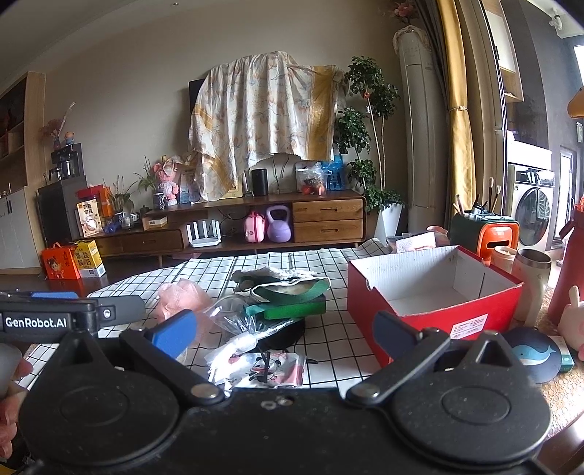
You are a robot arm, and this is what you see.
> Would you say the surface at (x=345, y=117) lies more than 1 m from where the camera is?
Yes.
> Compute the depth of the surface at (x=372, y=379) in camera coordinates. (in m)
Approx. 0.07 m.
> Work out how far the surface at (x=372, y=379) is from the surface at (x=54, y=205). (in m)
Approx. 2.74 m.
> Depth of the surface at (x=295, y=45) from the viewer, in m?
Approx. 1.66 m.
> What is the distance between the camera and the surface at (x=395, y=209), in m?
Approx. 1.82 m.
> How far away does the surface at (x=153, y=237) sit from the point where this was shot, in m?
Approx. 1.87 m.
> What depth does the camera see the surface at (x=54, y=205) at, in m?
Approx. 1.76 m.
